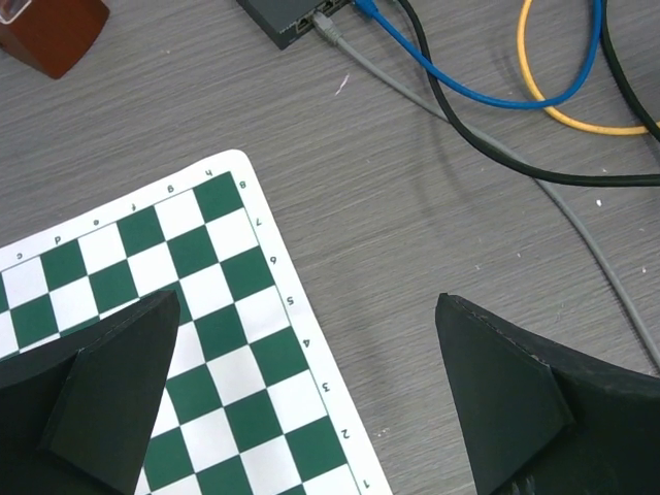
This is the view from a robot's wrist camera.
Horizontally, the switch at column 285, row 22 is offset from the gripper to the left.
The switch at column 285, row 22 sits 40.3 cm from the camera.
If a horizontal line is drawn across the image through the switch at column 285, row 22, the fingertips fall below it.
